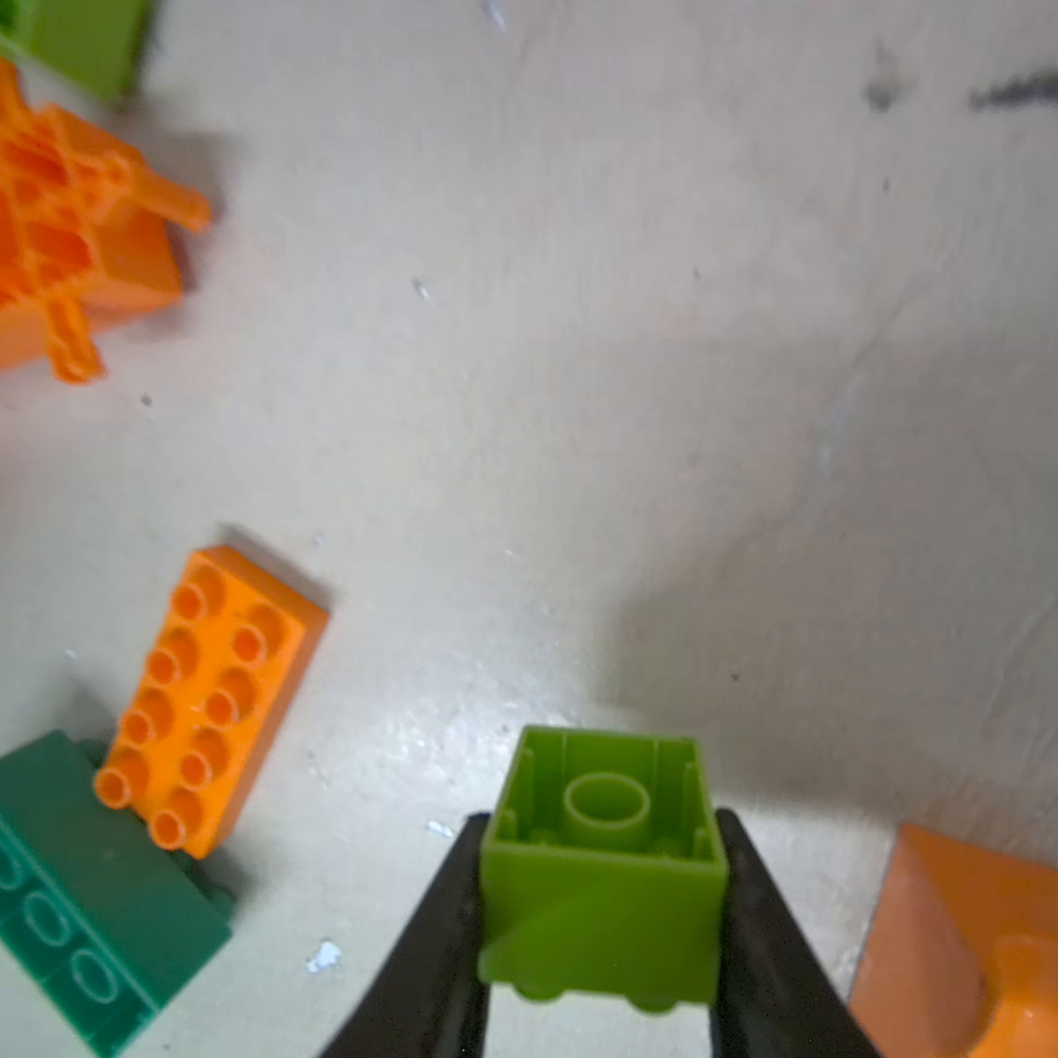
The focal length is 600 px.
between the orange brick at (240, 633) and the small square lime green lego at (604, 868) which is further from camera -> the orange brick
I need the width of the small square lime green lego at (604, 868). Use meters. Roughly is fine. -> 0.03 m
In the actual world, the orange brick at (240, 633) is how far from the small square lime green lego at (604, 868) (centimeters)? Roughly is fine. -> 10 cm
